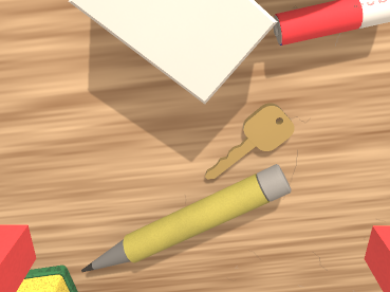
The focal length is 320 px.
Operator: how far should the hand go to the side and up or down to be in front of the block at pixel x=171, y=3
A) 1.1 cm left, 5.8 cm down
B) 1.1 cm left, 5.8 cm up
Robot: B) 1.1 cm left, 5.8 cm up
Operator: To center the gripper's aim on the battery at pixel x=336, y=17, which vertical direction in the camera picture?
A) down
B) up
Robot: B) up
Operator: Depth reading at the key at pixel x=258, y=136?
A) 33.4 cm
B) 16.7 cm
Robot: B) 16.7 cm
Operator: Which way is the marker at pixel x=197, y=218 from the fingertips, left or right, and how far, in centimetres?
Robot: 0.3 cm left
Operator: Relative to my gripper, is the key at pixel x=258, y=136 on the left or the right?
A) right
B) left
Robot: A) right
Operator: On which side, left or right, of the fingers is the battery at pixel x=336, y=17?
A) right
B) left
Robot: A) right
